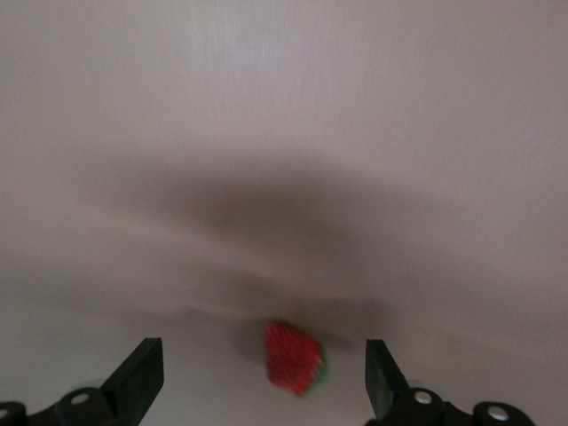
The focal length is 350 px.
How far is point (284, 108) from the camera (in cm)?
15.9
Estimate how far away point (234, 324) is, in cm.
18.8
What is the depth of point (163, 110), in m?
0.157
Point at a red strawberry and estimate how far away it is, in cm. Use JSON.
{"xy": [295, 354], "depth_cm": 17.6}
